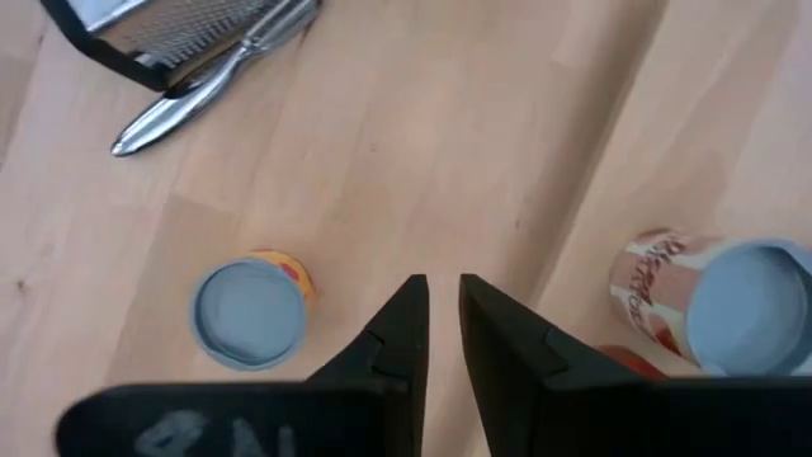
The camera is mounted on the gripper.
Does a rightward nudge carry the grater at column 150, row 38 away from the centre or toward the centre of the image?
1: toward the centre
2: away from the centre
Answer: 1
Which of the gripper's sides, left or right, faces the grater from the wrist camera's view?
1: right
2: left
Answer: 2
